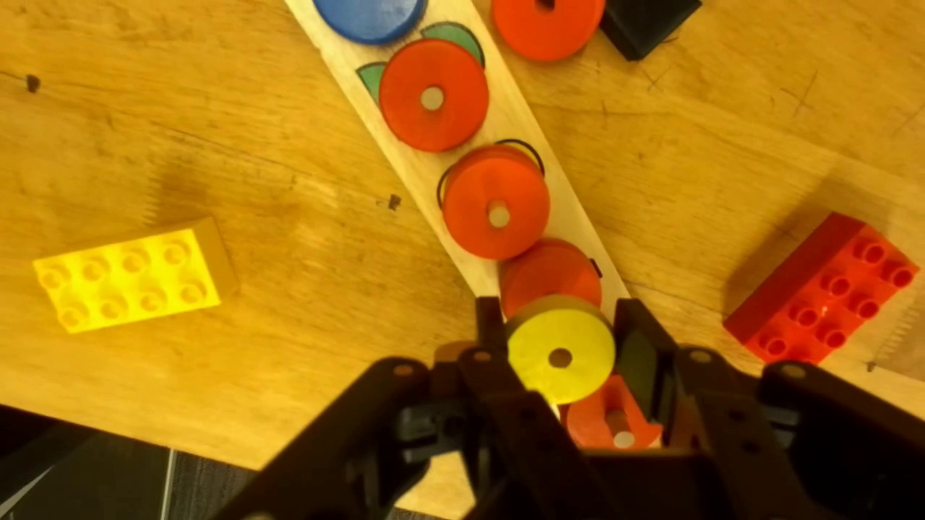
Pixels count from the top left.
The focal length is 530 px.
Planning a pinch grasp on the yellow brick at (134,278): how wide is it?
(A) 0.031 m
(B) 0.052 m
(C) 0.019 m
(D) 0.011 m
(A) 0.031 m
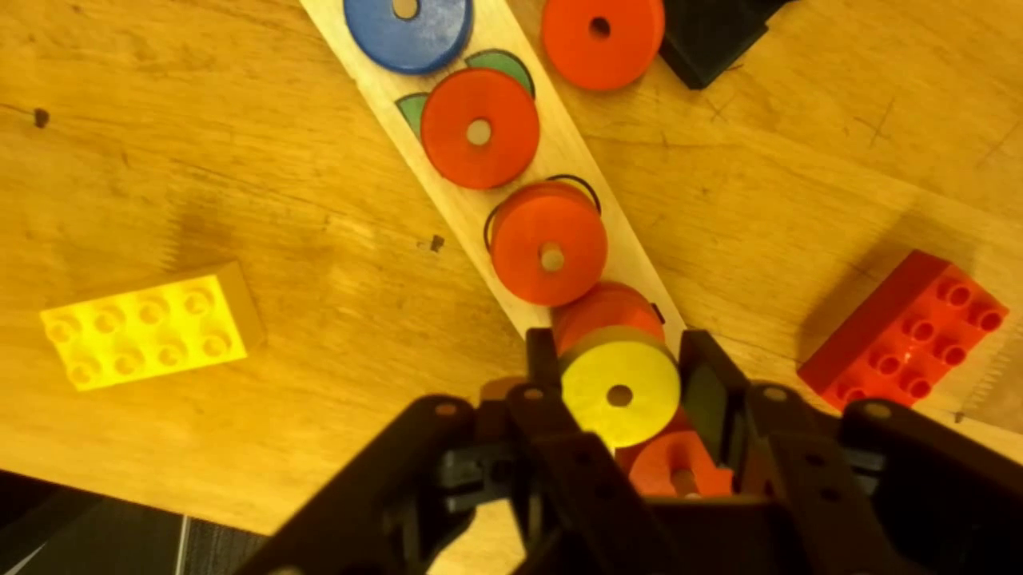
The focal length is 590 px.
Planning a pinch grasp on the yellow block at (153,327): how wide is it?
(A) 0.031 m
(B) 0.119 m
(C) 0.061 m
(A) 0.031 m
